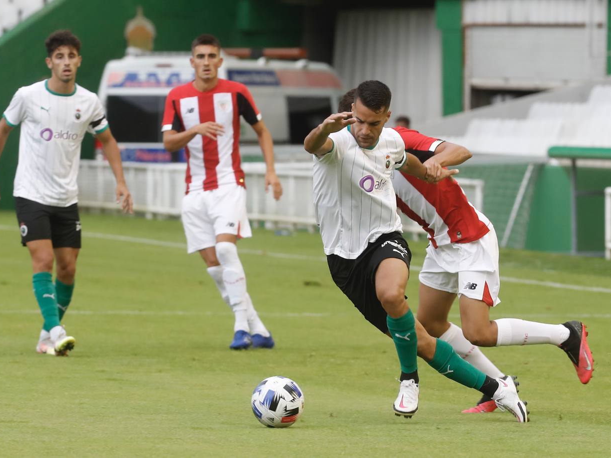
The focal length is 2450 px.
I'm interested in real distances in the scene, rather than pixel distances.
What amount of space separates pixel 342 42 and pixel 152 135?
15662 millimetres

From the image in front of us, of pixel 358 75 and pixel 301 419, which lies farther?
pixel 358 75

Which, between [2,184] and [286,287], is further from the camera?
[2,184]

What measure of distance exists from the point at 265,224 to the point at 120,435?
93.4 ft

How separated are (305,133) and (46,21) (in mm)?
9050

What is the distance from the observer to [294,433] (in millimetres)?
11469

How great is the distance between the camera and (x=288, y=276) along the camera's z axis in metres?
27.8

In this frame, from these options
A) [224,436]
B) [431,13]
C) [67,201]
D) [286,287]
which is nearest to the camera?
[224,436]

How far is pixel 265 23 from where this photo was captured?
57.5 m

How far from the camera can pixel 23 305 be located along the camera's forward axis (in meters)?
22.4

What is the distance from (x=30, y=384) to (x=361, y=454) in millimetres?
4579

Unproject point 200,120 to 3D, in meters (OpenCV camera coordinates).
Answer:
(-0.78, -0.80, 18.16)

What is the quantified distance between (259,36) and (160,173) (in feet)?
51.6

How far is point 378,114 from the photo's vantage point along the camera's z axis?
1180 cm

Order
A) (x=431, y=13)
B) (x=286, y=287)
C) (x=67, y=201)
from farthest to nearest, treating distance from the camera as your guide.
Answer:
1. (x=431, y=13)
2. (x=286, y=287)
3. (x=67, y=201)

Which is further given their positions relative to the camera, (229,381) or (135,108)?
(135,108)

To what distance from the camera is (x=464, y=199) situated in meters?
13.2

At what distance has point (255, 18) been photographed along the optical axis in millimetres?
57161

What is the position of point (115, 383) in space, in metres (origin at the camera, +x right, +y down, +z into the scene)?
(-1.15, 0.93, 14.79)

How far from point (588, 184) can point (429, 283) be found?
21197mm

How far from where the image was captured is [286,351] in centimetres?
1786

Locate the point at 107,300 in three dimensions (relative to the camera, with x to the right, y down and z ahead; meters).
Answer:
(-1.90, 0.69, 23.54)

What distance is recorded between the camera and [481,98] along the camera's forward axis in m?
52.4
